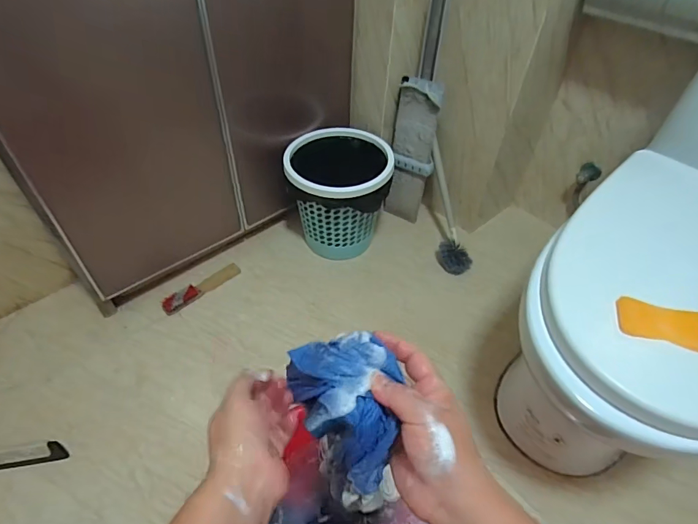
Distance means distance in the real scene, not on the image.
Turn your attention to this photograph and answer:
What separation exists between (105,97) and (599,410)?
0.980m

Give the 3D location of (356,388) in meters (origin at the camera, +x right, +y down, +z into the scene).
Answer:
(0.006, 0.105, 0.346)

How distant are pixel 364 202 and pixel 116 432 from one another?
0.713m

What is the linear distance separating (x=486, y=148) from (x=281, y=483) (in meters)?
0.921

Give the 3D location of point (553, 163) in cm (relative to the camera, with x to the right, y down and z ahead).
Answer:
(55.8, -27.0, 114.1)

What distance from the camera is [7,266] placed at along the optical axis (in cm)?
94.1

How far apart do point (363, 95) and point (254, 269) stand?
0.545 metres

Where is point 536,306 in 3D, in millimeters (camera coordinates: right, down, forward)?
(257, 60, 578)

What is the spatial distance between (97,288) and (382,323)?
2.128 feet

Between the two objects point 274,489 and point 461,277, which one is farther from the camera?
point 461,277

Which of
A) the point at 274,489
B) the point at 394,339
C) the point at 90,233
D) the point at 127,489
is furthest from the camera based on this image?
the point at 90,233

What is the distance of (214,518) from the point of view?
11.27 inches

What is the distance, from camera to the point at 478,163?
3.506 ft

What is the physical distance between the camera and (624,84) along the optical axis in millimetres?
937

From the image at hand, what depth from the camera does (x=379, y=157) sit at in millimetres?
1077

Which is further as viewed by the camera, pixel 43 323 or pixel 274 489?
pixel 43 323

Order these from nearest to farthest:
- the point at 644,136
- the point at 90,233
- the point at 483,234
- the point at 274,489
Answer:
the point at 274,489
the point at 90,233
the point at 644,136
the point at 483,234

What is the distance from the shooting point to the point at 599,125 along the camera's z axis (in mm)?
1018

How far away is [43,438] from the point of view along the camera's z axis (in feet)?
2.553

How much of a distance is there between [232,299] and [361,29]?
732mm

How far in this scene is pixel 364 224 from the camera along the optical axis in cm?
105.3

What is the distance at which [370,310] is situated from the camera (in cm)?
102.6

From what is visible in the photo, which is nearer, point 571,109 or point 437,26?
point 437,26
